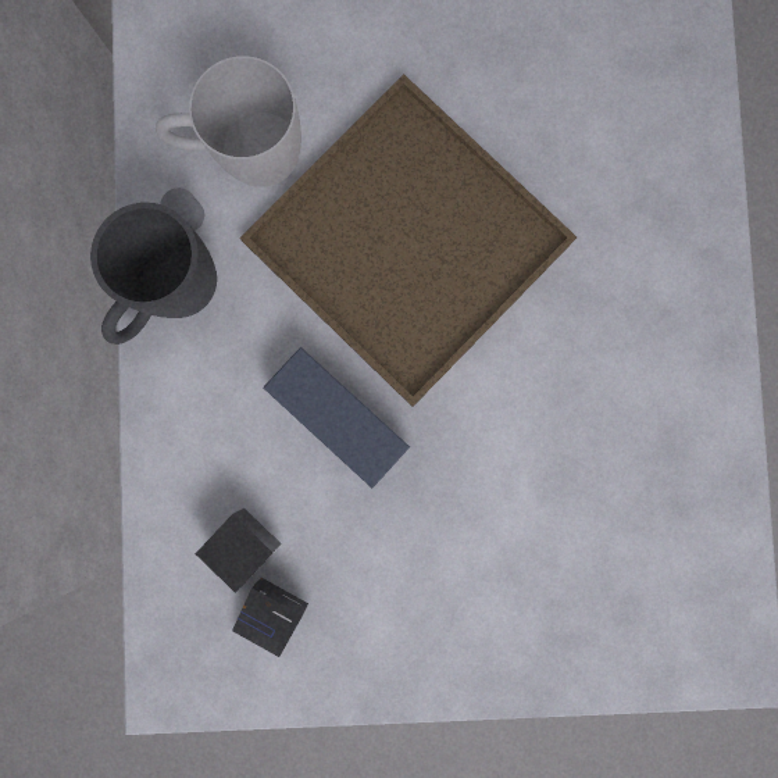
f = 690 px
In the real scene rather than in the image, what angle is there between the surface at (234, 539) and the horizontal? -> Approximately 0 degrees
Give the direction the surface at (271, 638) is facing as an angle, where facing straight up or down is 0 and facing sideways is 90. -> Approximately 39 degrees
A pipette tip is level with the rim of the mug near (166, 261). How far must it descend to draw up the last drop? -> Approximately 7.7 centimeters
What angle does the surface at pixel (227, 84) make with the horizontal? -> Approximately 88 degrees
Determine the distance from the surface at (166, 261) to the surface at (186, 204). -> Approximately 5.2 centimeters
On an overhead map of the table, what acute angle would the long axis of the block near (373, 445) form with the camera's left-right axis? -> Approximately 42 degrees
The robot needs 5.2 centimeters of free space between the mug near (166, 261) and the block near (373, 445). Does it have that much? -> Yes
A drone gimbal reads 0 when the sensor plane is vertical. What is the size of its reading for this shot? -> Approximately 86 degrees
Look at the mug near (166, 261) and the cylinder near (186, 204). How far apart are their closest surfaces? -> Approximately 0.5 centimeters
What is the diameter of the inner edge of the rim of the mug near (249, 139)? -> Approximately 7.5 centimeters
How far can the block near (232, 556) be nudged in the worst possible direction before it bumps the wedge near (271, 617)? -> Approximately 0.6 centimeters
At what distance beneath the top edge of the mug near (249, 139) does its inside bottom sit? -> Approximately 7.4 centimeters
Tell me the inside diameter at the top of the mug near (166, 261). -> Approximately 6.8 centimeters
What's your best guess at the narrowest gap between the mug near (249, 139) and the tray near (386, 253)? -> Approximately 0.9 centimeters
